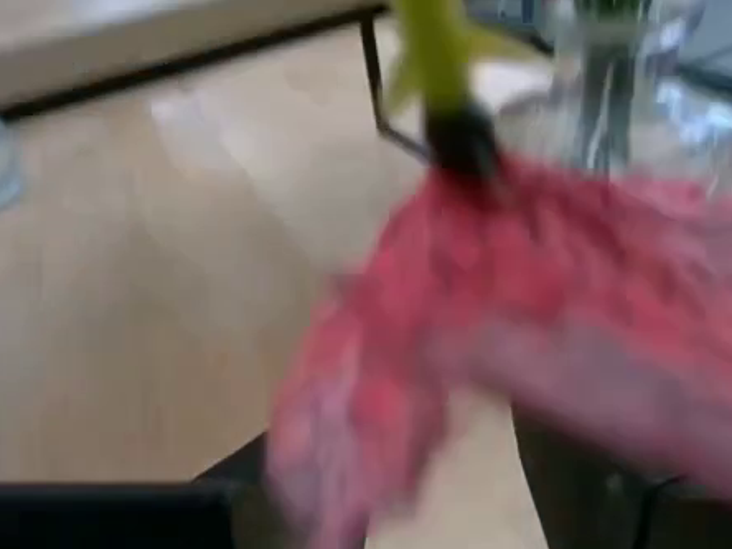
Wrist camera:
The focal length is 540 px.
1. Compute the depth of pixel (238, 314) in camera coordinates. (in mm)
~275mm
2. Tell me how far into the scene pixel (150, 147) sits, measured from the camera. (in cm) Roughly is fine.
~48cm
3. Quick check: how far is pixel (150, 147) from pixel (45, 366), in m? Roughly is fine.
~0.26m
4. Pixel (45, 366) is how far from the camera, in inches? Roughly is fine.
~11in
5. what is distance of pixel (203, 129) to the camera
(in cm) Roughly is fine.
~49cm
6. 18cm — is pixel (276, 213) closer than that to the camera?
No
